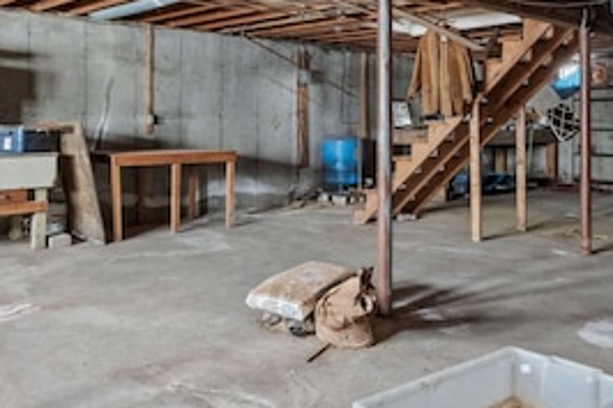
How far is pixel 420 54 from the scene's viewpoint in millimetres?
5838

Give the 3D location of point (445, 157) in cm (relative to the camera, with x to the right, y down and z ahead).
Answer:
(133, -47, 638)

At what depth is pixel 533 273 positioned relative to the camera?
4.53m

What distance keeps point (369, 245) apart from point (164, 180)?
2.46 meters

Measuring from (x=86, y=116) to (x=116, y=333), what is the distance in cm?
342

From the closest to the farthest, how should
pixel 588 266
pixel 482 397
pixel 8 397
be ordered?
pixel 482 397 → pixel 8 397 → pixel 588 266

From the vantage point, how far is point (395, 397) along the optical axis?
5.62 feet

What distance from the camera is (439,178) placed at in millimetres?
6830

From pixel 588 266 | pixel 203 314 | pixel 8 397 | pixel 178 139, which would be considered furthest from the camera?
pixel 178 139

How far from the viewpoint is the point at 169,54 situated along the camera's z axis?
6.60 meters

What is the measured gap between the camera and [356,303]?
10.2 ft

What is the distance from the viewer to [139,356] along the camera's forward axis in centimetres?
293

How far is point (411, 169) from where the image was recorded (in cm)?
611

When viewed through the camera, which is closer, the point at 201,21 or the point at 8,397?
the point at 8,397

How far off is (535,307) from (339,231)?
2.44 m

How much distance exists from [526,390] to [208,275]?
8.81 feet

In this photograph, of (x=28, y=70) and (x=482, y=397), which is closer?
(x=482, y=397)

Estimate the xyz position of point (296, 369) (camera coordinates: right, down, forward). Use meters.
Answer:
(-0.05, 0.67, 2.82)

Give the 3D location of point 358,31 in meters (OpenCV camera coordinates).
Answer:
(0.55, -1.89, 6.93)

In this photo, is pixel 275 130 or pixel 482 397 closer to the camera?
pixel 482 397

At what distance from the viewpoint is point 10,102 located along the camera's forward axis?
5.59m

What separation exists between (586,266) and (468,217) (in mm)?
2143

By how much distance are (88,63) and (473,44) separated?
355cm
